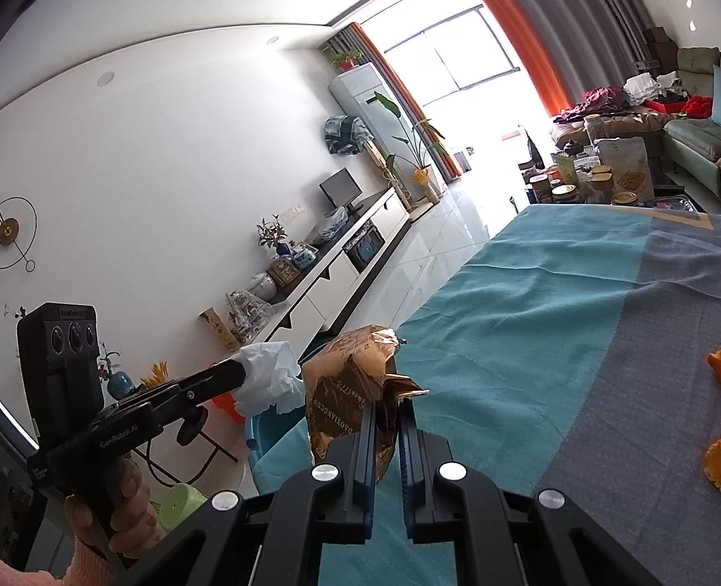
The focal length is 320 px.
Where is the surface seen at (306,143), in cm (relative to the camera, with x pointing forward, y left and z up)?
(271.6, 50.6, 138.7)

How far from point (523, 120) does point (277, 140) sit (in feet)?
8.953

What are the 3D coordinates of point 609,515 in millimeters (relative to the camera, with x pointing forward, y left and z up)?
(84, -110, -95)

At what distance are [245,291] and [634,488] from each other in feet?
6.335

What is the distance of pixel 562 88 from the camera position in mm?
2323

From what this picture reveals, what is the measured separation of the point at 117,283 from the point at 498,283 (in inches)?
72.55

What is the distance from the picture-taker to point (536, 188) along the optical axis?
0.901m

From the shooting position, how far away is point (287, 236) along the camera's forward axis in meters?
2.346

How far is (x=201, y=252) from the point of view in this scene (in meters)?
1.807

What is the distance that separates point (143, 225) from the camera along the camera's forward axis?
1.556m

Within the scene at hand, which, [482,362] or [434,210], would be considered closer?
[482,362]

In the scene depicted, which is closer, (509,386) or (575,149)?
(509,386)

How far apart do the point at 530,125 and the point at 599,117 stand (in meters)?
2.306

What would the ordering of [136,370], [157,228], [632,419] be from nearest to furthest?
1. [632,419]
2. [136,370]
3. [157,228]

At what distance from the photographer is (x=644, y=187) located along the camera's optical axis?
0.650 meters

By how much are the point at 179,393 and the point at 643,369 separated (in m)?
0.259

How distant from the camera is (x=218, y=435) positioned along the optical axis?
158.2 centimetres

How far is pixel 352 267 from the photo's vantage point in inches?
88.83

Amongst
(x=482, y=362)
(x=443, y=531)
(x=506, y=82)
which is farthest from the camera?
(x=506, y=82)

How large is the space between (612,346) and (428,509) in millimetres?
168

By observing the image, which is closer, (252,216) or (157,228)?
(157,228)

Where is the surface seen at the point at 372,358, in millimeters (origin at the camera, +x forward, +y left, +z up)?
(126, -5, -26)

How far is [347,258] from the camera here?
7.317ft
